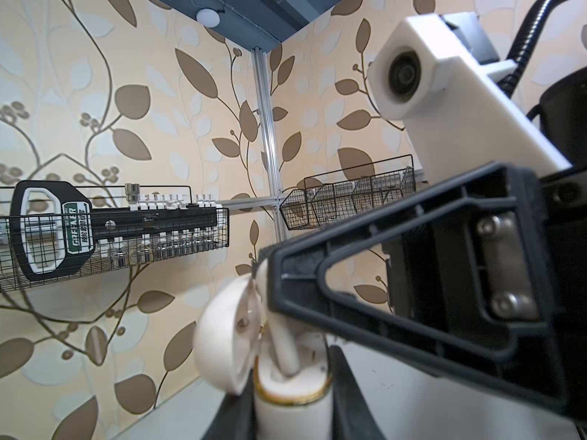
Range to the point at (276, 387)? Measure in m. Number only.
0.063
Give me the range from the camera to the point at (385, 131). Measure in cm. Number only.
70.9
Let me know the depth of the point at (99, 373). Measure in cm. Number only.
50.4
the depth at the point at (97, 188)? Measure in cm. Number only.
52.4
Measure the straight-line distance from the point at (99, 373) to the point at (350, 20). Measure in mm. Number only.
1055
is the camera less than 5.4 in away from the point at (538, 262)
yes
